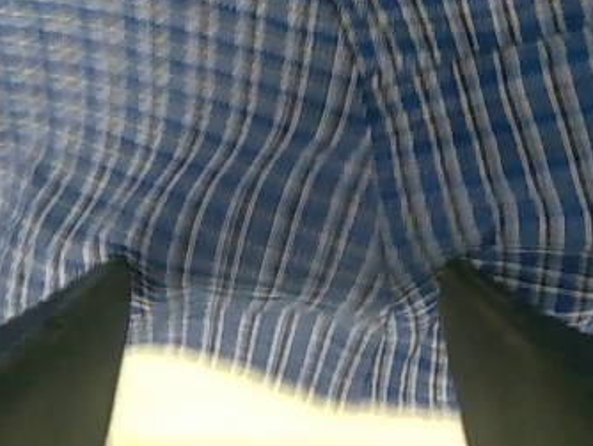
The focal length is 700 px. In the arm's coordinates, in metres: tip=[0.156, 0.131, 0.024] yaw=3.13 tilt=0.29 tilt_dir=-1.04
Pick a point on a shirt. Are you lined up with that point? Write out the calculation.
Shirt: pixel (290, 36)
Where the gripper would land: (285, 234)
Error right in the picture ≈ 0.000 m
Error up in the picture ≈ 0.046 m
Picture right, in the arm's axes = (cos(yaw), sin(yaw)) = (cos(3.13), sin(3.13)) = (-1.000, 0.012)
Picture up, in the arm's axes = (-sin(yaw), cos(yaw)) = (-0.012, -1.000)
Move = error right · picture right + error up · picture up = 0.000 · (-1.000, 0.012) + 0.046 · (-0.012, -1.000) = (-0.001, -0.046) m
Target = tip + move = (0.156, 0.131) + (-0.001, -0.046) = (0.155, 0.085) m
Distance to move = √((-0.001)² + (-0.046)²) = 0.046 m
Lined up (within 0.02 m)? 0.046 ≥ 0.02, so no
